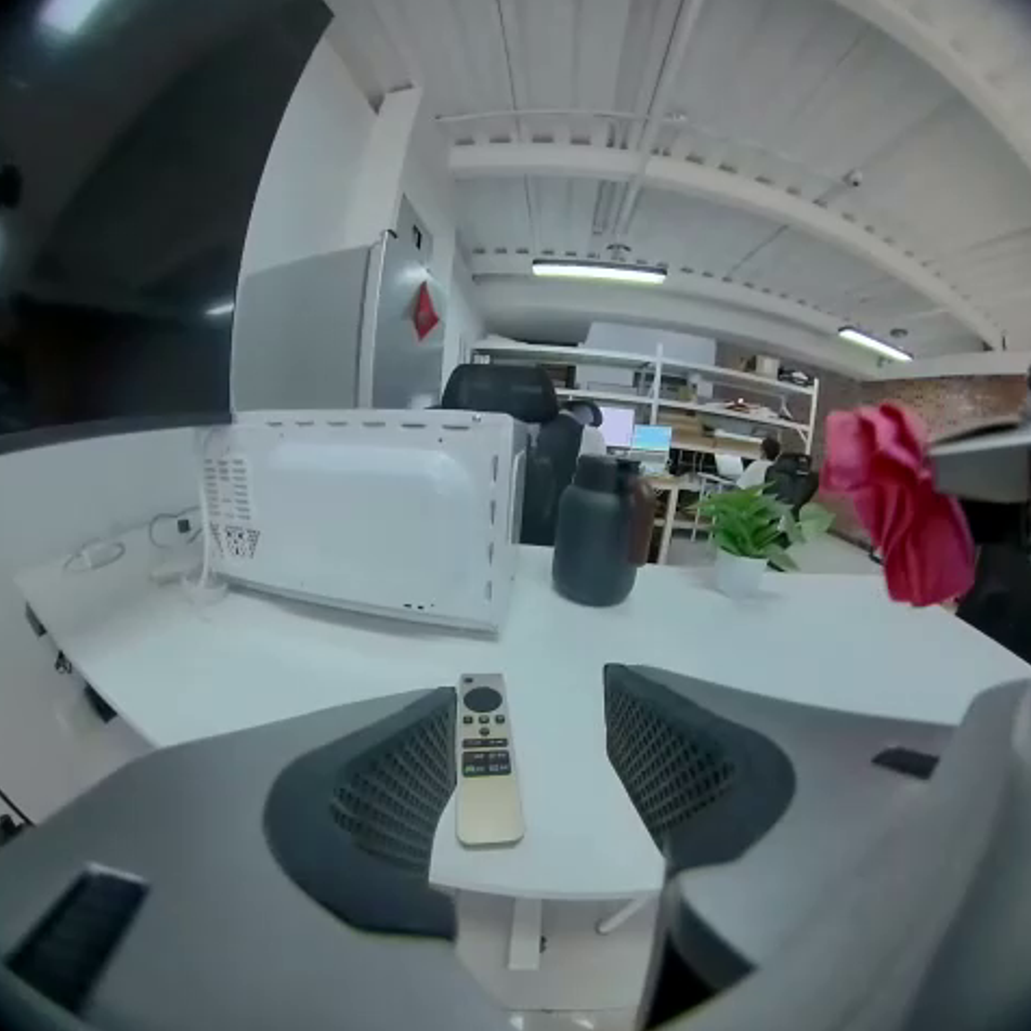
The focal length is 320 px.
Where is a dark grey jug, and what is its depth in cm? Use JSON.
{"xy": [594, 527], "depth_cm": 44.7}
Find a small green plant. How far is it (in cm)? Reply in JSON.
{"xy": [752, 531], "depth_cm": 52.1}
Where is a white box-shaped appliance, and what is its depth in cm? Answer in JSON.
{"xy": [362, 514], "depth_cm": 33.1}
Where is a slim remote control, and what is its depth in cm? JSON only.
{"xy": [486, 757], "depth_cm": 21.2}
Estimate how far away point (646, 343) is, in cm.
363.1
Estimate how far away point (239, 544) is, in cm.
35.9
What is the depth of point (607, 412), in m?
2.847
